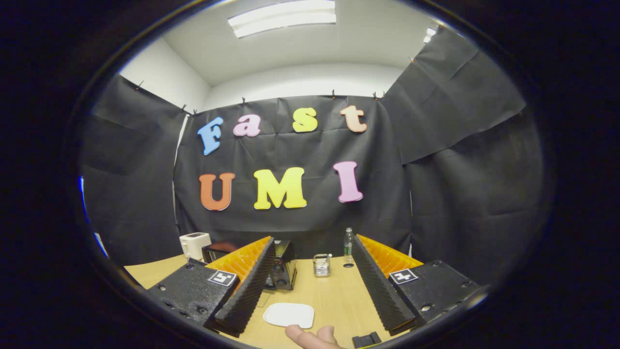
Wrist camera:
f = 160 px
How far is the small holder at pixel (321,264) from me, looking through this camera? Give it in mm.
Roughly 586 mm from the viewpoint.
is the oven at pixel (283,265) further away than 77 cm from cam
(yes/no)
No
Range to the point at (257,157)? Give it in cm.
I'd estimate 107.8 cm.
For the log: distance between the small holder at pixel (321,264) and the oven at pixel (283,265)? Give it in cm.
Around 22.5 cm, point to point.
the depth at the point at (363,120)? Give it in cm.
118.6 cm, roughly.
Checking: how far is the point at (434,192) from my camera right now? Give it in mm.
The point at (434,192) sits about 700 mm away.
